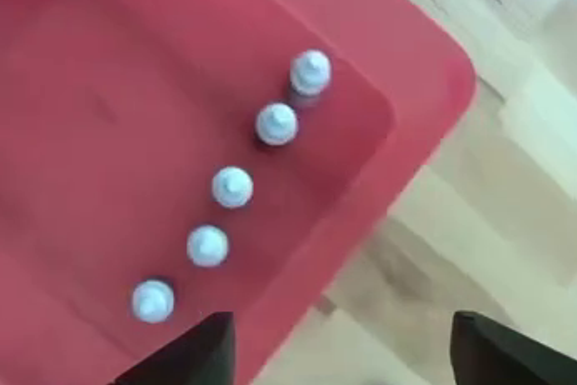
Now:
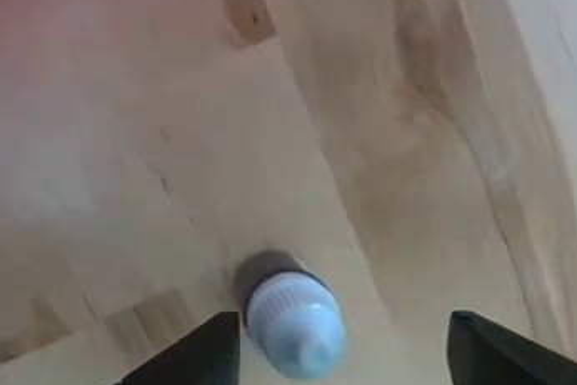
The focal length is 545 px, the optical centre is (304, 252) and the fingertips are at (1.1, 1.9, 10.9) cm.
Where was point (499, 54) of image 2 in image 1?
[430, 261]
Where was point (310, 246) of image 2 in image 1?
[396, 384]
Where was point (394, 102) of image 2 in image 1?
[394, 305]
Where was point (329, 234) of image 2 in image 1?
[401, 376]
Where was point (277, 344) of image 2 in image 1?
out of view
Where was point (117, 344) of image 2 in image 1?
out of view
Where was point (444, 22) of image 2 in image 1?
[400, 262]
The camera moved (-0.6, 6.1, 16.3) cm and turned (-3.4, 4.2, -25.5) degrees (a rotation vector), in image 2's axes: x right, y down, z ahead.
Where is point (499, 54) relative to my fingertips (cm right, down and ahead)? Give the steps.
In image 1: (430, 261)
Lens distortion: small
Without the rotation = (430, 261) rotated by (3.4, -4.2, 25.5) degrees = (381, 274)
Disparity in y = 274 - 54 = 220 px
Pixels from centre = 274 - 252 = 22 px
Depth = (focal length * move down - pixels from centre * move ahead) / disparity = (545 * 6.1 - 22 * 16.3) / 220 = (3324.5 - 358.6) / 220 = 2965.9 / 220 = 13.5 cm
Right of the camera = (x - centre x) * depth / focal length = (499 - 304) * 13.5 / 545 = 4.8 cm
Down from the camera = (y - centre y) * depth / focal length = (54 - 252) * 13.5 / 545 = -4.9 cm
Offset = (right, down, depth) - fingertips = (4.8, -4.9, 13.5) - (1.1, 1.9, 10.9) = (3.7, -6.8, 2.6) cm
Between the fingers? no
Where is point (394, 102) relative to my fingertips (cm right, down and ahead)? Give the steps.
In image 1: (394, 305)
Lens distortion: small
Without the rotation = (394, 305) rotated by (3.4, -4.2, 25.5) degrees = (330, 298)
Disparity in y = 298 - 102 = 196 px
Pixels from centre = 298 - 252 = 46 px
Depth = (focal length * move down - pixels from centre * move ahead) / disparity = (545 * 6.1 - 46 * 16.3) / 196 = (3324.5 - 749.8) / 196 = 2574.7 / 196 = 13.1 cm
Right of the camera = (x - centre x) * depth / focal length = (394 - 304) * 13.1 / 545 = 2.2 cm
Down from the camera = (y - centre y) * depth / focal length = (102 - 252) * 13.1 / 545 = -3.6 cm
Offset = (right, down, depth) - fingertips = (2.2, -3.6, 13.1) - (1.1, 1.9, 10.9) = (1.1, -5.5, 2.2) cm
Between the fingers? no
